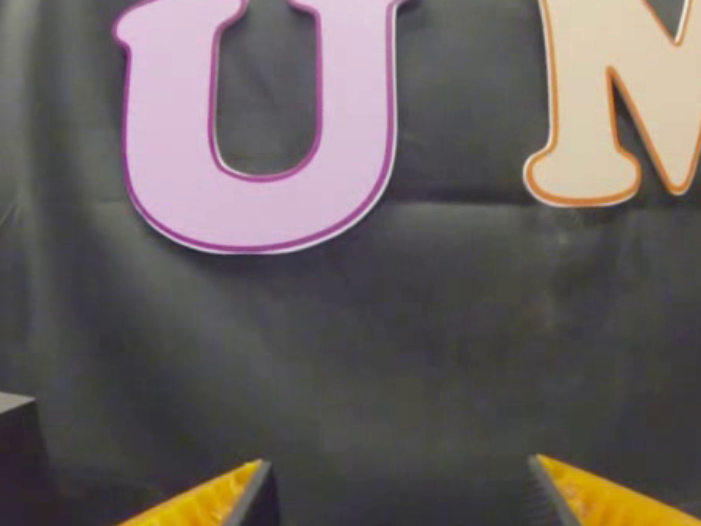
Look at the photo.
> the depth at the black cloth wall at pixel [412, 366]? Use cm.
Around 43.0cm.
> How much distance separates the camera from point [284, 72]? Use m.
It's roughly 0.428m from the lens.
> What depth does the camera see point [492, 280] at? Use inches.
Looks like 16.3in.
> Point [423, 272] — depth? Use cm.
42.1cm.
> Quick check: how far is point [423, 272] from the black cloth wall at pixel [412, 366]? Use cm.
That's roughly 9.4cm.
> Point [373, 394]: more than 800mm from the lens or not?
nope
